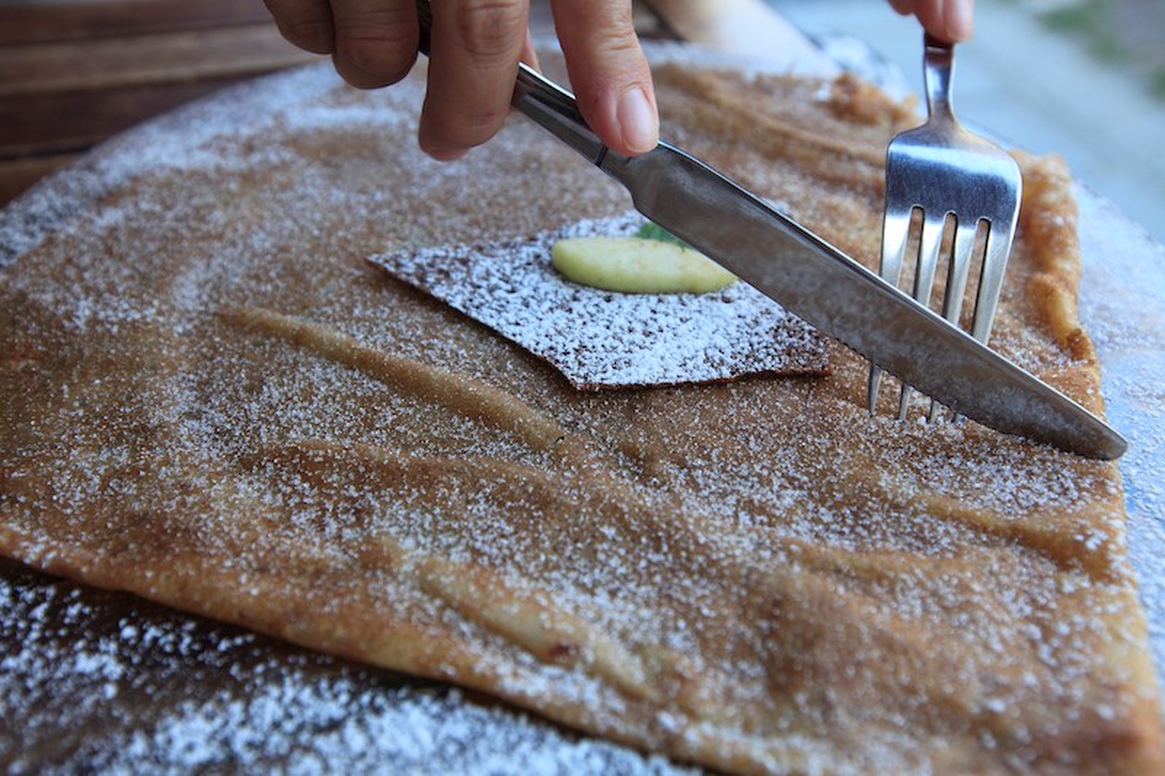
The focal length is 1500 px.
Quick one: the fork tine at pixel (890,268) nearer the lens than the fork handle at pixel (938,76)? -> yes
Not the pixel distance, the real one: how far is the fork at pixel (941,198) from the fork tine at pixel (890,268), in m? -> 0.022 meters
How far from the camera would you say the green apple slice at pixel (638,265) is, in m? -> 0.299 meters
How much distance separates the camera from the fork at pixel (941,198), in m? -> 0.288 meters
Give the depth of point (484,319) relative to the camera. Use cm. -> 29.3 centimeters
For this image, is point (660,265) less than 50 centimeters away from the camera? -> yes
